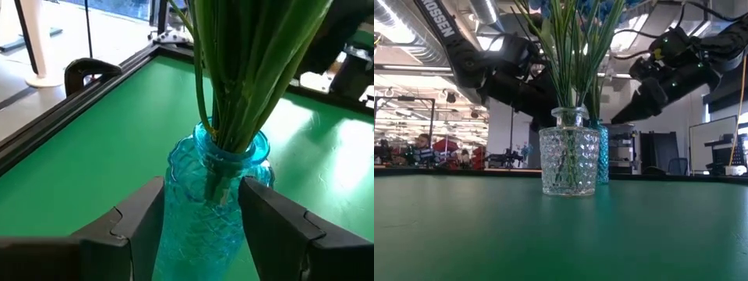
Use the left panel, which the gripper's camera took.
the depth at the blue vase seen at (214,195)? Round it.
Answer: 4in
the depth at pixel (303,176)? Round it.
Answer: 11in
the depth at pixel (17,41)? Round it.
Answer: 93in
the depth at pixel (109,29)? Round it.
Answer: 114in
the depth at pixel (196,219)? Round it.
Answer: 4in
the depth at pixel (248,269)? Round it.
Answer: 8in
